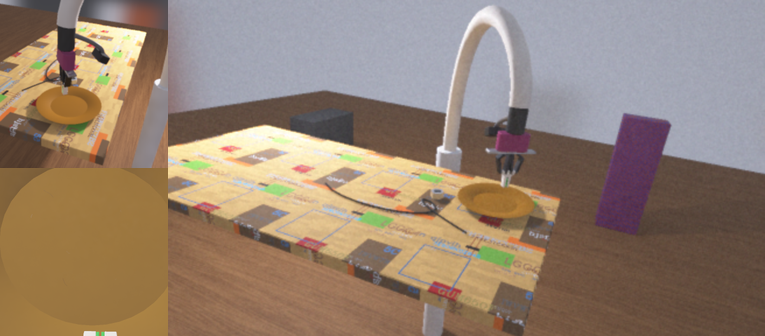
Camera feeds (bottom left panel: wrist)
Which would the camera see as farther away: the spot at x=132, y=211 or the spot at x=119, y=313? Comparing the spot at x=119, y=313 and the spot at x=132, y=211, the more distant object is the spot at x=119, y=313.
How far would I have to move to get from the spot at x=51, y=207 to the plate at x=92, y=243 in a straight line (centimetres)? A straight line from the spot at x=51, y=207 to the plate at x=92, y=243 would be 3cm long.
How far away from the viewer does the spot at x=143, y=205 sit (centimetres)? The camera sees the spot at x=143, y=205 at a depth of 16cm.
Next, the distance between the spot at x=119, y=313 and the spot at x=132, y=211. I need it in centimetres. The real-world distance between the spot at x=119, y=313 and the spot at x=132, y=211 is approximately 8cm.
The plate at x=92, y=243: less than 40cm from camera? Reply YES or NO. YES
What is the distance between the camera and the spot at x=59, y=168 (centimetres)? The spot at x=59, y=168 lies at roughly 16cm from the camera.
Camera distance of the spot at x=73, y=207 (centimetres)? The distance from the camera to the spot at x=73, y=207 is 17cm.
